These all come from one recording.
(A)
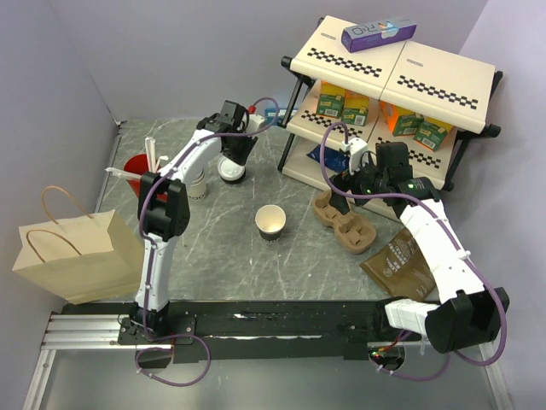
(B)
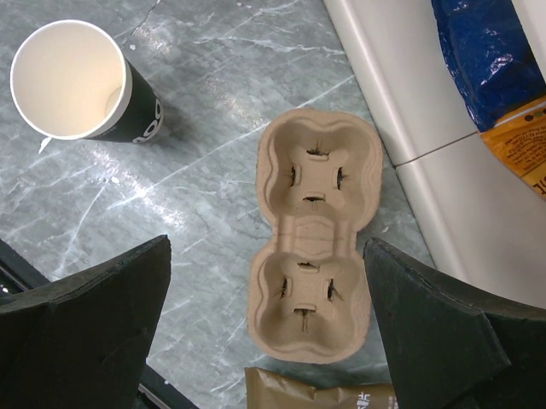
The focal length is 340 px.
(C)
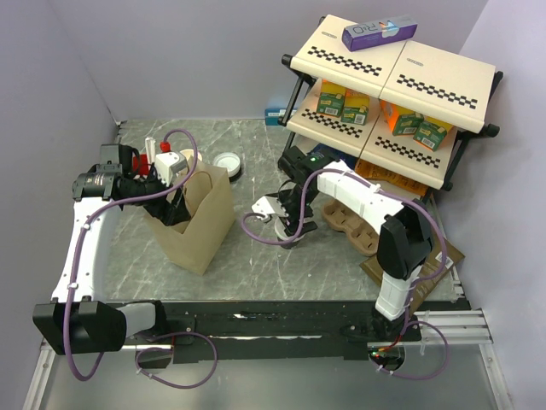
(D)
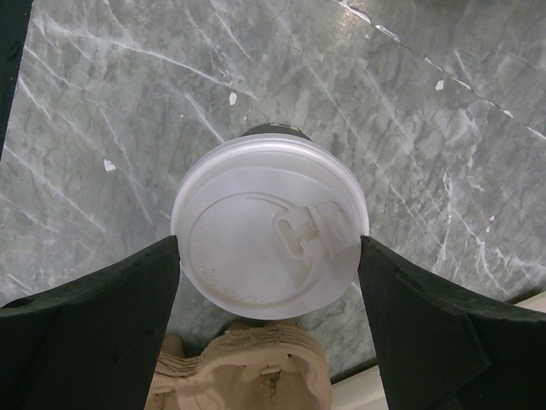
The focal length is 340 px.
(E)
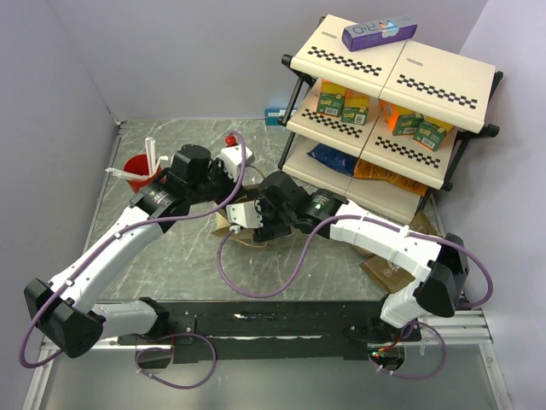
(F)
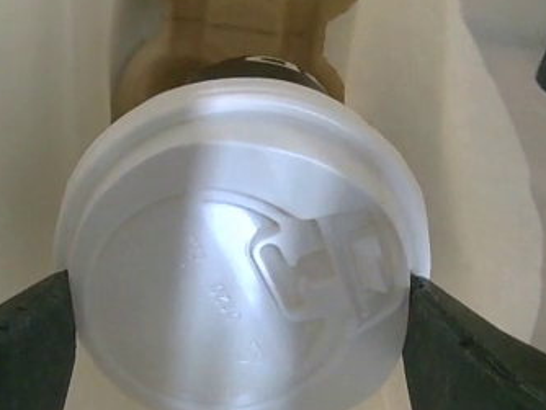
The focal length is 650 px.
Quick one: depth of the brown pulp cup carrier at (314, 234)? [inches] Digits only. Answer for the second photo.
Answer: 11.1
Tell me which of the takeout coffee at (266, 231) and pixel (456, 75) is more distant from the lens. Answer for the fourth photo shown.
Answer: pixel (456, 75)
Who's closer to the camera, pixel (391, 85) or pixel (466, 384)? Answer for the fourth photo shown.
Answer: pixel (466, 384)
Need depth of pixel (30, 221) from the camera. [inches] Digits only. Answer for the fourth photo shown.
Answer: 10.6
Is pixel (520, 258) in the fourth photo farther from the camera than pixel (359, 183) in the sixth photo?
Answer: yep
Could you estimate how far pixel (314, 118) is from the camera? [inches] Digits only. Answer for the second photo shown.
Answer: 11.0
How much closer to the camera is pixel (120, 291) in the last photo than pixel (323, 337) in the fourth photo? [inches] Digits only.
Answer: 7.3
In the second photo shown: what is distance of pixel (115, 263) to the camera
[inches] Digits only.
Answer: 4.2
